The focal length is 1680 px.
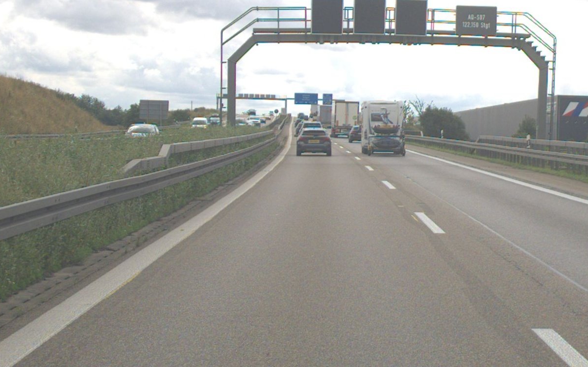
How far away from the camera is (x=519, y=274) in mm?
17949

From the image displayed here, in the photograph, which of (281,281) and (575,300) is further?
(281,281)

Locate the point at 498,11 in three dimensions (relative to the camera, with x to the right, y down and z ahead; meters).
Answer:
(8.94, -7.44, 72.92)

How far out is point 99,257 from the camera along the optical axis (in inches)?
739

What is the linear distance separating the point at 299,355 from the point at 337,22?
203ft

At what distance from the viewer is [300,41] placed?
241ft

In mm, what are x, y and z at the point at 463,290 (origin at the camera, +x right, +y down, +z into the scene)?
(1635, 1025, 16161)

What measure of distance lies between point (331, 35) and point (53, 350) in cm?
6148

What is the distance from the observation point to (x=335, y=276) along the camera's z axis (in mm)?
17542

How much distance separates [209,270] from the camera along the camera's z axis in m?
18.4

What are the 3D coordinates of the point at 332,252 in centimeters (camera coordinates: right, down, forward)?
(48, 85, 2100)

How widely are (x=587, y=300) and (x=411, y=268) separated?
3.59 meters

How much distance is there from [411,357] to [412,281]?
5.85 m

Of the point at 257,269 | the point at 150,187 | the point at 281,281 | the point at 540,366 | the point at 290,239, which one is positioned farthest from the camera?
the point at 150,187

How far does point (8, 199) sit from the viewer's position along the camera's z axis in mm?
15608

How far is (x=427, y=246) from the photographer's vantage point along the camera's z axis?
21954 mm

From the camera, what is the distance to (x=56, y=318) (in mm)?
13623

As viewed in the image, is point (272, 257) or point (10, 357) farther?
point (272, 257)

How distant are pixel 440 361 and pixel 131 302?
450 centimetres

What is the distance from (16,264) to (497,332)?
181 inches

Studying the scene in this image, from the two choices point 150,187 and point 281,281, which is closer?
point 281,281

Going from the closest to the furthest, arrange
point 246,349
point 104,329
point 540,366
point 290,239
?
1. point 540,366
2. point 246,349
3. point 104,329
4. point 290,239

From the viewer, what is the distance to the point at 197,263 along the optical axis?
19.2 metres
